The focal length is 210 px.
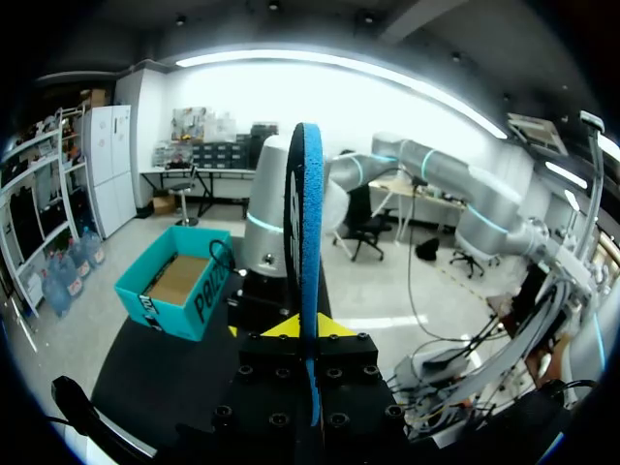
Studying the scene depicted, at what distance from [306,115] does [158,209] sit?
2746 mm

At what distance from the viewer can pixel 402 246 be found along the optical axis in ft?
9.289

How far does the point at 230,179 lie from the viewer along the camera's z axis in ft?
10.164

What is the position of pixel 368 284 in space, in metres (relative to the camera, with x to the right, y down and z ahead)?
(0.596, 0.480, 2.024)

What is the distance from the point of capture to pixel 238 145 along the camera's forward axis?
8.064 ft

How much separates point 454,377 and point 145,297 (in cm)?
156.7

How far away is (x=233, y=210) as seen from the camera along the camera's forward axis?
3.185 meters

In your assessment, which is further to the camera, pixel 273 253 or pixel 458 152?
pixel 458 152

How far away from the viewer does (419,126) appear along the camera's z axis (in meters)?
2.729

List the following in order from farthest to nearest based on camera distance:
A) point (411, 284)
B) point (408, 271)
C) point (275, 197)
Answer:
point (408, 271)
point (411, 284)
point (275, 197)

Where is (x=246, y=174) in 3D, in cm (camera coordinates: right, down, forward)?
(-103.4, -101.3, 306.7)

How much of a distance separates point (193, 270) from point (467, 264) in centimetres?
356.0

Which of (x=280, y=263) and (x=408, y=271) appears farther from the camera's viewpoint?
(x=408, y=271)

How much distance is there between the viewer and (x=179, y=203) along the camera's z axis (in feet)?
9.845

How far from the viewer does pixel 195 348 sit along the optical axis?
17.82 inches

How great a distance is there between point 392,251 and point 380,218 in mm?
583

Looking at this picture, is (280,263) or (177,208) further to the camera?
(177,208)

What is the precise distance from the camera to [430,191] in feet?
9.926

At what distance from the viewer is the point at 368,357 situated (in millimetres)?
78

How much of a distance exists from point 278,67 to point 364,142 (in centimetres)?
184.8

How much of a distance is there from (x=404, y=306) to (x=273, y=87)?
336.6cm

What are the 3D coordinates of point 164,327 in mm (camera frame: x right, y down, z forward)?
(-433, 266, 446)

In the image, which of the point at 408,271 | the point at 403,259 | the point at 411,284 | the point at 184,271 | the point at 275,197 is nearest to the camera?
the point at 275,197
